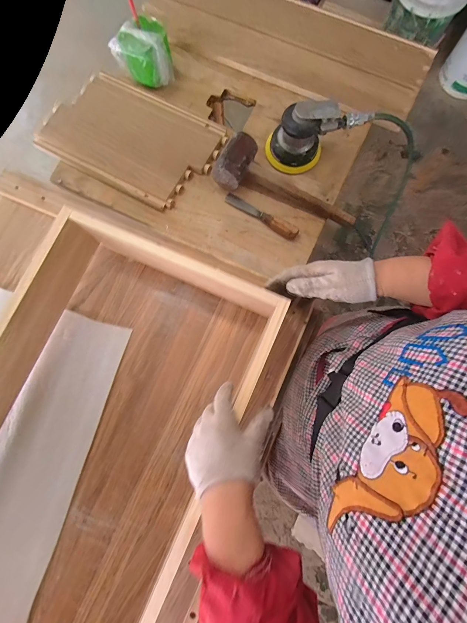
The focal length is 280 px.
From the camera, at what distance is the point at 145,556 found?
43.9cm

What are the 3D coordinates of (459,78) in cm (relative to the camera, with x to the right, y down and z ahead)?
(140.6, -144.9, 171.5)

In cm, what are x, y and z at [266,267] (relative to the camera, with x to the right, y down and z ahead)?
(6.9, -9.0, 56.4)

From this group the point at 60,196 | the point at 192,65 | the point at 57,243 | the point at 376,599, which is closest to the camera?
the point at 376,599

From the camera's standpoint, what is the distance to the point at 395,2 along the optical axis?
5.181ft

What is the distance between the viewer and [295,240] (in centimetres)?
57.4

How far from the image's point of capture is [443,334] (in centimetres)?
20.9

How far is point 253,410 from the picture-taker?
43.9cm

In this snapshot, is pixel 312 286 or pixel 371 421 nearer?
pixel 371 421

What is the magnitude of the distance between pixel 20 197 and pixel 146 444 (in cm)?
53.1

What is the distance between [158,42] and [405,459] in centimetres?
82.3

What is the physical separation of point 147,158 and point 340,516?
0.687m

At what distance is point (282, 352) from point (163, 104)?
2.076 feet

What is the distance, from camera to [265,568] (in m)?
0.260

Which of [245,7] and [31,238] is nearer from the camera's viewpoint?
[31,238]

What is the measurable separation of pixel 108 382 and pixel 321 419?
0.363 m

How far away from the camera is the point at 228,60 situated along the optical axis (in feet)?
2.207

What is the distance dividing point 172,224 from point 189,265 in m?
0.232

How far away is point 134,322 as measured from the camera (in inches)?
19.71

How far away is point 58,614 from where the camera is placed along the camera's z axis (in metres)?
0.440

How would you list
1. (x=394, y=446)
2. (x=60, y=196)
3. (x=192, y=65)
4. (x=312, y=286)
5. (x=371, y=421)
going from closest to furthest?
(x=394, y=446) < (x=371, y=421) < (x=312, y=286) < (x=60, y=196) < (x=192, y=65)

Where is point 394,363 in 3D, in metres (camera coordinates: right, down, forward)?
(0.136, 0.044, 0.234)

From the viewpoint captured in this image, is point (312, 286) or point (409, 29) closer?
point (312, 286)
